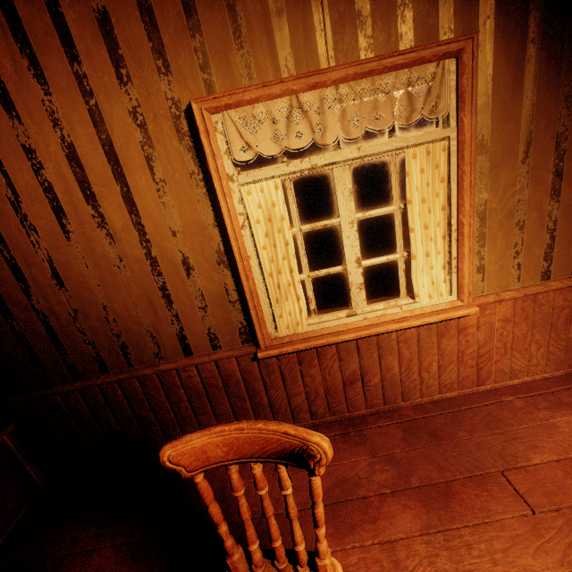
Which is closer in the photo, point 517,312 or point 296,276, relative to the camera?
point 296,276

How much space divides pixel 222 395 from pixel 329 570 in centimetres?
139

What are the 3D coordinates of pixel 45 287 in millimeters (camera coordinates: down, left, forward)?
(9, 1642, 1949)

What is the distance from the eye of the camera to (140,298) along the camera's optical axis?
201cm

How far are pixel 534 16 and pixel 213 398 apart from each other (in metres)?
3.15

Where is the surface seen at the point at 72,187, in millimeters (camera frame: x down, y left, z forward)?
(-602, 1300, 1744)

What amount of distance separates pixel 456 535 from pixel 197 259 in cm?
219

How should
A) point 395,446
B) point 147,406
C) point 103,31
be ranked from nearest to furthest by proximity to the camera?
point 103,31 → point 395,446 → point 147,406

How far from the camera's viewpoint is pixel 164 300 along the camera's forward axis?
2.02 metres

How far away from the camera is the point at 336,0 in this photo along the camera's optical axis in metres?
1.50

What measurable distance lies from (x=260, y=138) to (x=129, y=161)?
31.5 inches

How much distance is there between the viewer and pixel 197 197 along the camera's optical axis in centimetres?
180

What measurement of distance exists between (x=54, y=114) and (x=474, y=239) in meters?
2.71

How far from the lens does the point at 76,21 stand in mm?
1477

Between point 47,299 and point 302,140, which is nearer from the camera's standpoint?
point 302,140

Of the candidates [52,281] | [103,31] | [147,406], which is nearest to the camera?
[103,31]

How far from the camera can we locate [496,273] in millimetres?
2074

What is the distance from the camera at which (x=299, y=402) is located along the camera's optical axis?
2340 mm

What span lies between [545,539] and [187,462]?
6.10ft

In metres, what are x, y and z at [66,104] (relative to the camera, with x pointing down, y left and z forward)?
(-1.02, 1.23, 1.60)

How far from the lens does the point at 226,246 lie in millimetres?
1913

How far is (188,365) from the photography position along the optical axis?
2.17 metres

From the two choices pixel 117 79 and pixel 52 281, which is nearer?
pixel 117 79
